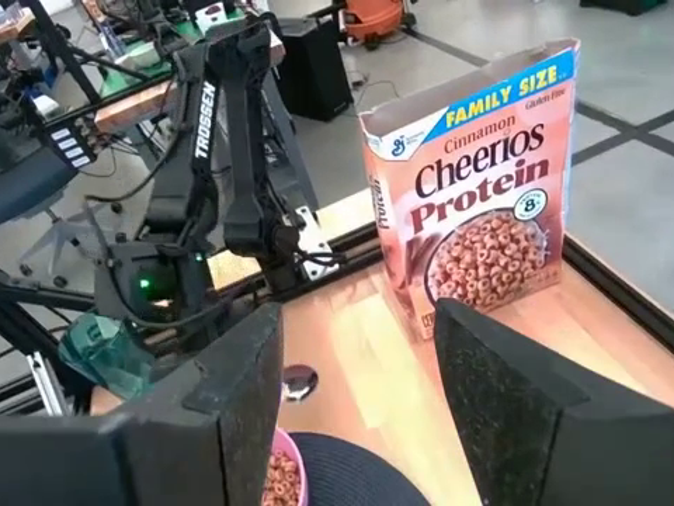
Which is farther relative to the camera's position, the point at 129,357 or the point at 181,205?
the point at 129,357

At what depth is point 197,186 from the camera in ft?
1.667

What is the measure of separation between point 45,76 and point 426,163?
2200 mm

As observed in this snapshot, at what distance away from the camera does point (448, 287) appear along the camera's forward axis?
1.878 feet

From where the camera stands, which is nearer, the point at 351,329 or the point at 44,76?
the point at 351,329

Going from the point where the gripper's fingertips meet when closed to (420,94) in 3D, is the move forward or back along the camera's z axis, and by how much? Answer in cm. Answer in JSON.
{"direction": "forward", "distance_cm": 32.0}

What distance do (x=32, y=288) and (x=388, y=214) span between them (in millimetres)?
484

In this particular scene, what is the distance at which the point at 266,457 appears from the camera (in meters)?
0.092

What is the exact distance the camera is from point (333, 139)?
117.14 inches

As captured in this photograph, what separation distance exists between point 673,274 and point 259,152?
1.623 m

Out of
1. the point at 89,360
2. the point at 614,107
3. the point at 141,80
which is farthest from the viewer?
the point at 614,107

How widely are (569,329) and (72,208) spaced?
3454 mm

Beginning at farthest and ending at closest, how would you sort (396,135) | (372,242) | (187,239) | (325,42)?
(325,42)
(372,242)
(187,239)
(396,135)

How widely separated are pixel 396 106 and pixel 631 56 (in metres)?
3.034

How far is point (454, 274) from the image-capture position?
56.5 centimetres

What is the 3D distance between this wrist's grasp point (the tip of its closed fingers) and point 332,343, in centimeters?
54.7

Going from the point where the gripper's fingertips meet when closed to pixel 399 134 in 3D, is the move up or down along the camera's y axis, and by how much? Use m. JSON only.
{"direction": "up", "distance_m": 0.123}

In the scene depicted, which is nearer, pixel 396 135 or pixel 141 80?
pixel 396 135

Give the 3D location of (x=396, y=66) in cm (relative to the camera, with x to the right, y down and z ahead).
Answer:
(45.6, -144.5, 354.5)

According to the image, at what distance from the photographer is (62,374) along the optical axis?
2.211 ft

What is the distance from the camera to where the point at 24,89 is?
182.3cm

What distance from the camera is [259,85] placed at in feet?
1.911

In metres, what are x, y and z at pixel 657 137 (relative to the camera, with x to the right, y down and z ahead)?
(1.477, -0.535, 2.166)

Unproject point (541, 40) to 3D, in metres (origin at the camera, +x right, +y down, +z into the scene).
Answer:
(1.419, -1.485, 3.228)

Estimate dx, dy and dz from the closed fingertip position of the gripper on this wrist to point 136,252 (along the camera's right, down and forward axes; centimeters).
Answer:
(-21.4, -1.9, 35.4)

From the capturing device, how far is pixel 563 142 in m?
0.494

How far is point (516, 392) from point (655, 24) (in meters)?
3.773
